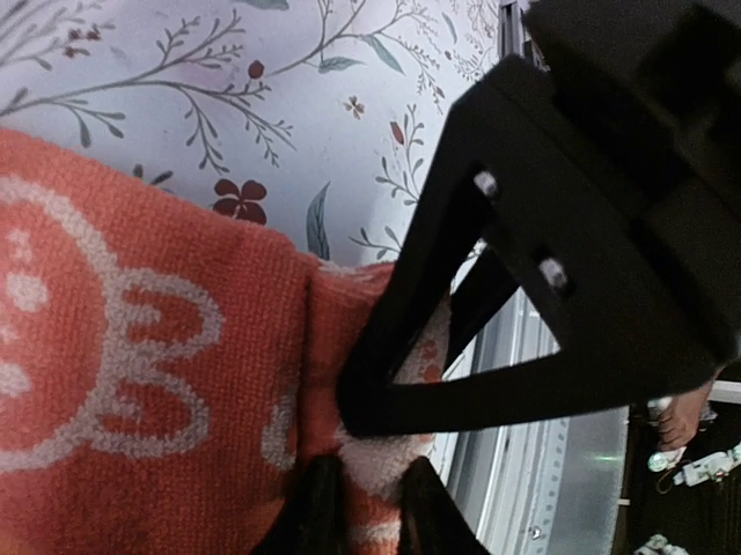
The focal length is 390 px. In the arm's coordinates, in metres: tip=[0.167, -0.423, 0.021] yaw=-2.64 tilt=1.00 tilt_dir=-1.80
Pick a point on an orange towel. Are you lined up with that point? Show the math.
Orange towel: at (176, 346)
Going straight down, the gripper lands at: (319, 458)
Error right in the image ~ -0.048 m
Error up in the image ~ 0.031 m
Image right, in the arm's axes = (cos(yaw), sin(yaw)) = (cos(-2.64), sin(-2.64)) = (-0.877, -0.481)
Image up, in the arm's axes = (-sin(yaw), cos(yaw)) = (0.481, -0.877)
Move = error right * image right + error up * image up = -0.048 * (-0.877, -0.481) + 0.031 * (0.481, -0.877) = (0.057, -0.004) m
Goal = tip + move = (0.167, -0.423) + (0.057, -0.004) = (0.224, -0.427) m
Distance to move = sqrt(0.057**2 + (-0.004)**2) = 0.057 m
Lined up (within 0.02 m)? 0.057 >= 0.02, so no
